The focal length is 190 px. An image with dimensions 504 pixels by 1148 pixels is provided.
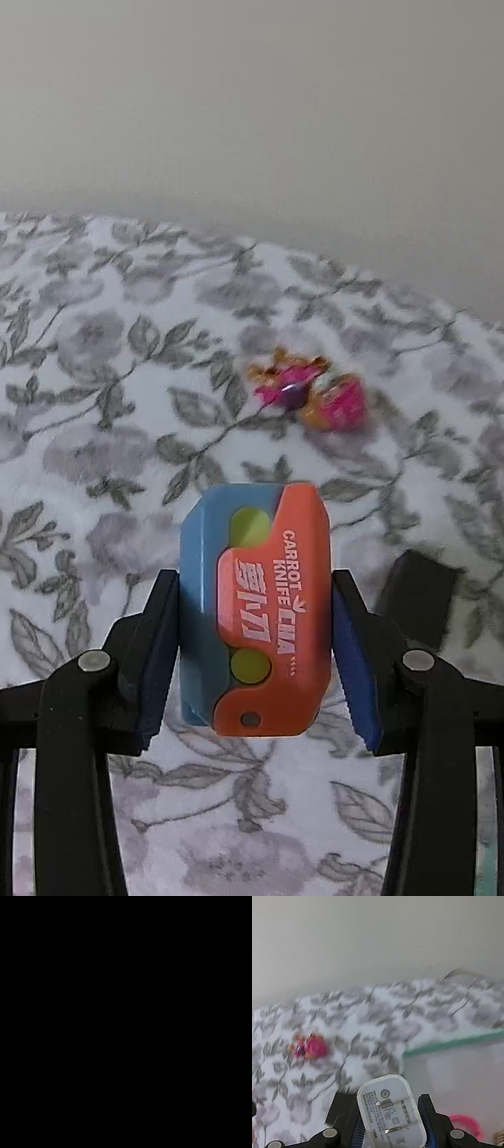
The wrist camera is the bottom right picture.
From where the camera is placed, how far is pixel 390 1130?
76mm

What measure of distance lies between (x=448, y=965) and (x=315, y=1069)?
380 mm

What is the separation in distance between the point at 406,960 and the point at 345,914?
18.5 centimetres

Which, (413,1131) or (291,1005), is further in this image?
(291,1005)

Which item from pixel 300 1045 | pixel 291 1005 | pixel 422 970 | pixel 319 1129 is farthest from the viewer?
pixel 291 1005

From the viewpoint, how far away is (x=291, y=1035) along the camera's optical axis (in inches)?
15.98

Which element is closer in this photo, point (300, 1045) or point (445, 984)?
point (300, 1045)

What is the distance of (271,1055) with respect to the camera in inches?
14.82

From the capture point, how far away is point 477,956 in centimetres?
39.8

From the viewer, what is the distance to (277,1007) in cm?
52.1

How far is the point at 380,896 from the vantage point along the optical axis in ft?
1.124

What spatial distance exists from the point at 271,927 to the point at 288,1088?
409mm

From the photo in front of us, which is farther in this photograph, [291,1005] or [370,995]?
[291,1005]

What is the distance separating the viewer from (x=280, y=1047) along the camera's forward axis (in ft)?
1.265

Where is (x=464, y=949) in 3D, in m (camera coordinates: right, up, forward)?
(0.202, 0.182, 0.392)

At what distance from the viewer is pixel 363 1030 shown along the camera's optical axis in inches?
14.07

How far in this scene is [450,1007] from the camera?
13.79 inches

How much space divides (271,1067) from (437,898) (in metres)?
0.503

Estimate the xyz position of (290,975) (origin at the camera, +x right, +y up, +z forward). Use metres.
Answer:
(-0.254, 0.141, 0.496)

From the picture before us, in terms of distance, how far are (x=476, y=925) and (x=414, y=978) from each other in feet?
0.687

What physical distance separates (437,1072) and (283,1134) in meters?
0.270

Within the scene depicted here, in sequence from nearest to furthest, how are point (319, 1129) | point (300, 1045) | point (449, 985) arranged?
1. point (319, 1129)
2. point (300, 1045)
3. point (449, 985)

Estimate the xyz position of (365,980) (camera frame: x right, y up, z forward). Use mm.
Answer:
(-33, 108, 486)
